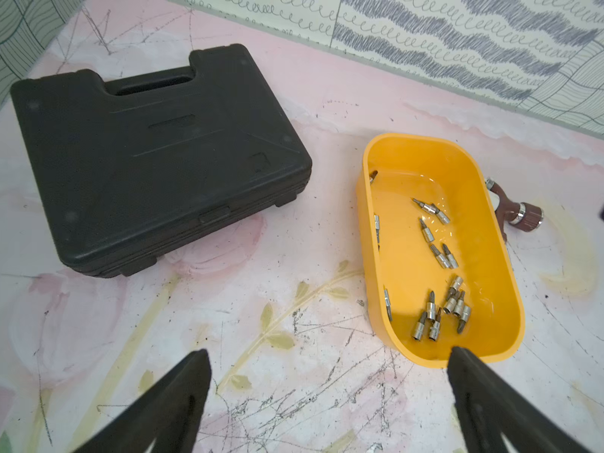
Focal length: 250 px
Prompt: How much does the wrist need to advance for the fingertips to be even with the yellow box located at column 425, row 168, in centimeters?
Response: around 30.0 centimetres

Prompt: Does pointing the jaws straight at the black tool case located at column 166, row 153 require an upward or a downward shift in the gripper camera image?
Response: up

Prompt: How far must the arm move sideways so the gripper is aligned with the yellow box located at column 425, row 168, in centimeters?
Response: right: 14.1 centimetres

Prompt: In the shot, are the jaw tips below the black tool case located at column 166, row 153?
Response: yes

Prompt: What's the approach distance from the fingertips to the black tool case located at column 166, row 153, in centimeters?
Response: around 17.9 centimetres

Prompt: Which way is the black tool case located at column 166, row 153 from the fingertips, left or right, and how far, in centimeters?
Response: left: 15.3 centimetres

